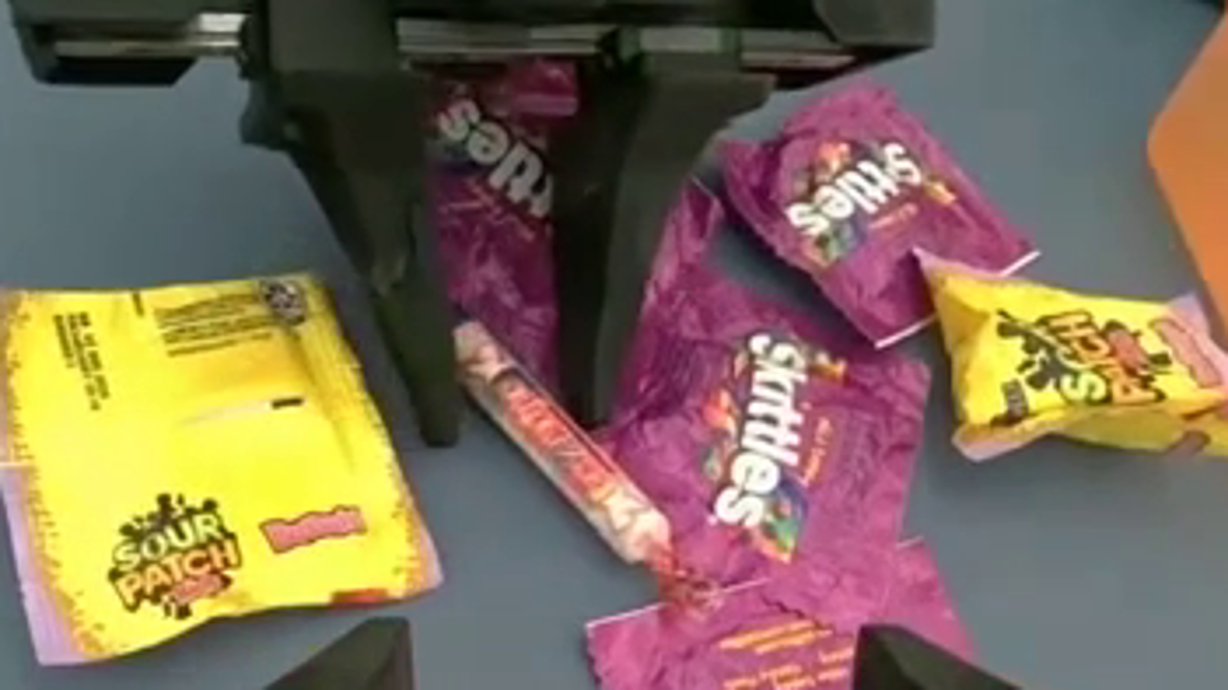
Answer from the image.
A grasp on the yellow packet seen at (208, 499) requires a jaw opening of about 7.2 centimeters.
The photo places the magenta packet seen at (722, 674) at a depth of 22.7 centimeters.
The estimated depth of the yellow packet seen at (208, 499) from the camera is 21.2 centimeters.
